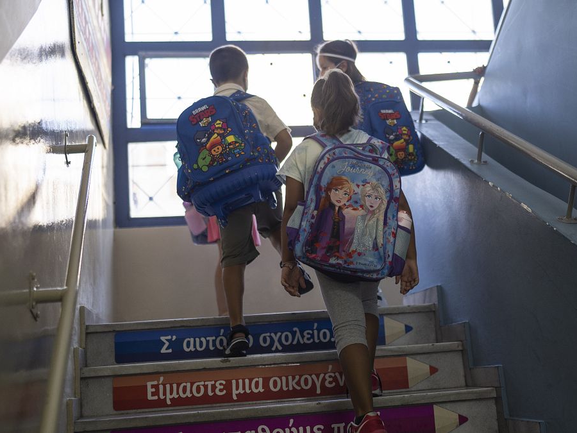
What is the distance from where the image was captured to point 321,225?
8.22 ft

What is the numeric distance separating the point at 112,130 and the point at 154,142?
1.11 ft

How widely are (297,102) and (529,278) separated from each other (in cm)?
378

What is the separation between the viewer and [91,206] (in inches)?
162

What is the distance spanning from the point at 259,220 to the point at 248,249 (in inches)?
7.2

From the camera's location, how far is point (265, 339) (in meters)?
3.34

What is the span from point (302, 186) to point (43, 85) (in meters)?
0.97

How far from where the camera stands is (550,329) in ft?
8.36

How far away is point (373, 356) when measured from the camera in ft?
8.91

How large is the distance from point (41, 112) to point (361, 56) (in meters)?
4.24

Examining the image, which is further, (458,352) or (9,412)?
(458,352)

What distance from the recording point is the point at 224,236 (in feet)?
10.5

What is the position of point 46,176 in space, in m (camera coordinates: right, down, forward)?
(-0.84, -0.14, 2.60)

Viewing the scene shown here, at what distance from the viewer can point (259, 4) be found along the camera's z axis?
6343mm

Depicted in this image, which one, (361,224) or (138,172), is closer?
(361,224)

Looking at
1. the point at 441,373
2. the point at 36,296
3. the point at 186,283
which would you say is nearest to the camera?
the point at 36,296

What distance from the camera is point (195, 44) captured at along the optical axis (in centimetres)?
614

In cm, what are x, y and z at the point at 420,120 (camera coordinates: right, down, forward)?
(74, -54, 414)

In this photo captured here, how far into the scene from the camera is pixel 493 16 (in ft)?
21.7

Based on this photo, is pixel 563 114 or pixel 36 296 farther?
pixel 563 114

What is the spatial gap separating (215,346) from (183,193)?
27.7 inches

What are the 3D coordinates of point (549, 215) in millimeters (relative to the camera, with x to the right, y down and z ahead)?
(930, -2, 2613)

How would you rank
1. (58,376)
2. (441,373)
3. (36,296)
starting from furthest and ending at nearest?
(441,373)
(36,296)
(58,376)
